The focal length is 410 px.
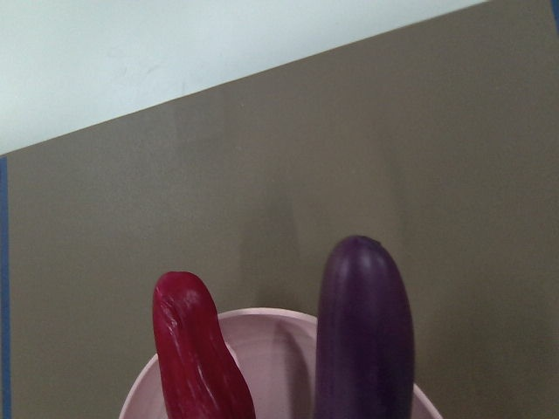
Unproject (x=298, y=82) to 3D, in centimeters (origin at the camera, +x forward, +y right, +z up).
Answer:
(25.2, 1.2, 8.0)

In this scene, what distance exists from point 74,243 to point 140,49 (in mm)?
231

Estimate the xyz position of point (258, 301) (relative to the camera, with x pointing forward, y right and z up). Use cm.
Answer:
(24.6, -1.3, -5.5)

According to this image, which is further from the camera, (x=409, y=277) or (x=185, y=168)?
(x=185, y=168)

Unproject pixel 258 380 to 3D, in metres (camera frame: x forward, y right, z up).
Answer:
(0.234, -0.012, -0.098)

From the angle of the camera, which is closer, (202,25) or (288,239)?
(288,239)

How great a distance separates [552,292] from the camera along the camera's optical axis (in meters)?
0.19

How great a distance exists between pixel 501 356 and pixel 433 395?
0.127 ft

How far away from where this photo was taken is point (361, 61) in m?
0.24

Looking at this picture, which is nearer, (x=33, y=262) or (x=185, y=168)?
(x=185, y=168)

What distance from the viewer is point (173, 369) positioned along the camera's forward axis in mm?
196

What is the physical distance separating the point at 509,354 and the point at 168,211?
216 mm

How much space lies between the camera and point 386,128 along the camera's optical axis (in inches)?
9.00

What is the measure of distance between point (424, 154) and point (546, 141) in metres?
0.06

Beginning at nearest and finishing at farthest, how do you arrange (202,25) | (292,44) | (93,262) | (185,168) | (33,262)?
(185,168)
(93,262)
(33,262)
(292,44)
(202,25)

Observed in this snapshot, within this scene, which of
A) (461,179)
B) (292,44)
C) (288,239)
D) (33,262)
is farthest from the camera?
(292,44)

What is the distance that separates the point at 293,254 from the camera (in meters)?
0.24

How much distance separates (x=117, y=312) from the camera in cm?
28.4

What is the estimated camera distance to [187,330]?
19.8cm

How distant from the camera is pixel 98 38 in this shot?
17.83 inches

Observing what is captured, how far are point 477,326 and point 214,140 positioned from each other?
0.19 metres

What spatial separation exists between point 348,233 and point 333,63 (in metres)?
0.10

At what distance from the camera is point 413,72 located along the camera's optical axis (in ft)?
0.74
